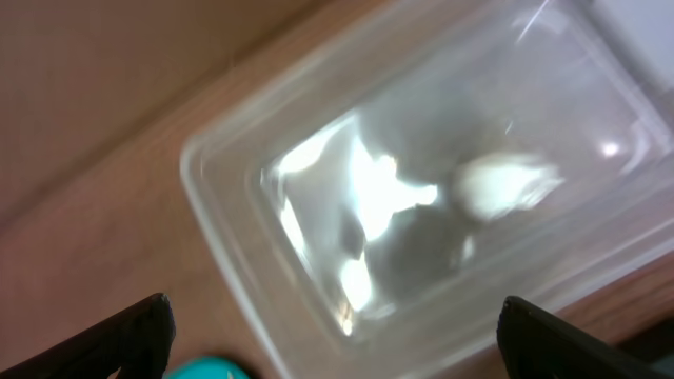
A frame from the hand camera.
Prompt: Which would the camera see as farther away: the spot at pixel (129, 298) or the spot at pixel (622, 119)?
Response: The spot at pixel (129, 298) lies farther out.

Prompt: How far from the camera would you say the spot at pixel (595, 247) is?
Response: Around 26.3 cm.

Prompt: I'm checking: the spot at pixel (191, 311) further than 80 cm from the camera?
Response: No.

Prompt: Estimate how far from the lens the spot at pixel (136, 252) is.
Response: Looks like 33.4 cm.

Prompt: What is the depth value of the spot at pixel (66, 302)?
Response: That's 34.6 cm.

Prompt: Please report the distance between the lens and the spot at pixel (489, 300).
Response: Estimated at 27.4 cm.

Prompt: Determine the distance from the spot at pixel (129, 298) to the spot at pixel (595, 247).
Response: ~41.5 cm

